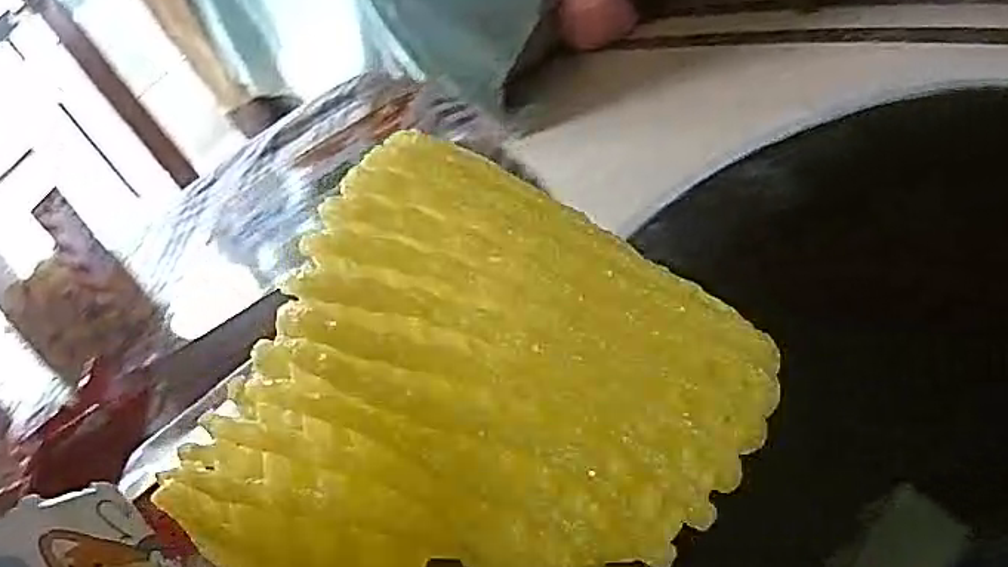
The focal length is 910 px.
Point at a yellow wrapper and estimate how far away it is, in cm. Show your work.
Position in the image: (481, 381)
Edge pixels: (278, 319), (656, 566)
Span in pixels = sqrt((656 - 278)^2 + (566 - 319)^2) = 452 px
True span ≈ 6.1 cm
Depth = focal length * true span / span in pixels = 910 * 6.1 / 452 = 12.3 cm
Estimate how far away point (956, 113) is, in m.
0.237
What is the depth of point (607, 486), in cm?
11.5
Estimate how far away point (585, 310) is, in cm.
12.5
